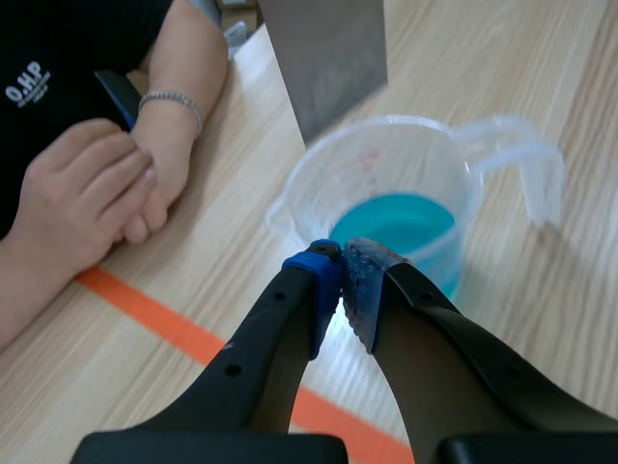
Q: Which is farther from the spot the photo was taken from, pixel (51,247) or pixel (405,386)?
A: pixel (51,247)
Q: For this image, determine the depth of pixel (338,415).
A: 0.205 metres
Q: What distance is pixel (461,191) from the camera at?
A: 0.189 metres
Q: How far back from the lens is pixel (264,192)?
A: 0.326 metres
